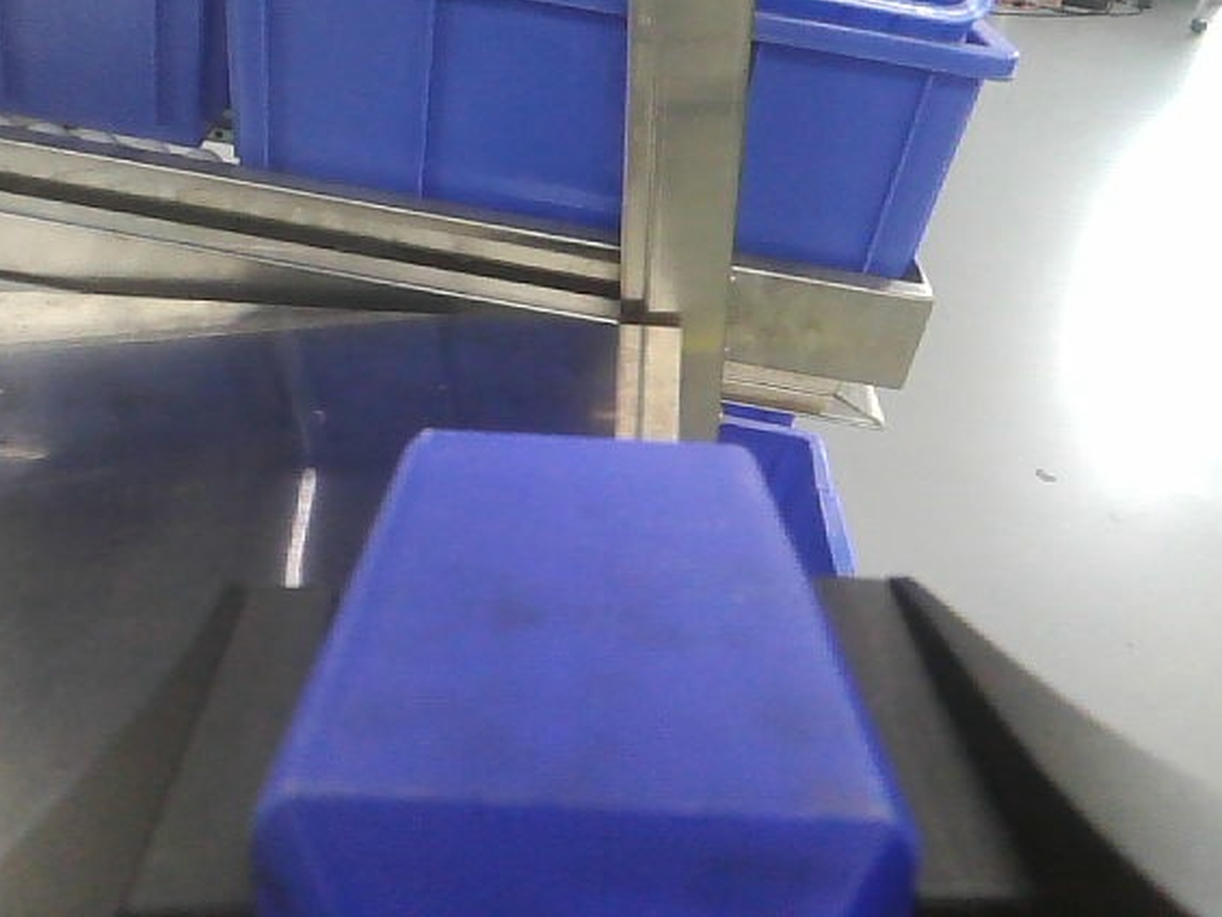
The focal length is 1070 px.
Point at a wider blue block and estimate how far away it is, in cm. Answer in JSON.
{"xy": [580, 706], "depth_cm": 7.7}
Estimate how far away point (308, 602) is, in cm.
10.4
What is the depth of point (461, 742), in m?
0.07
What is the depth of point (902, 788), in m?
0.08
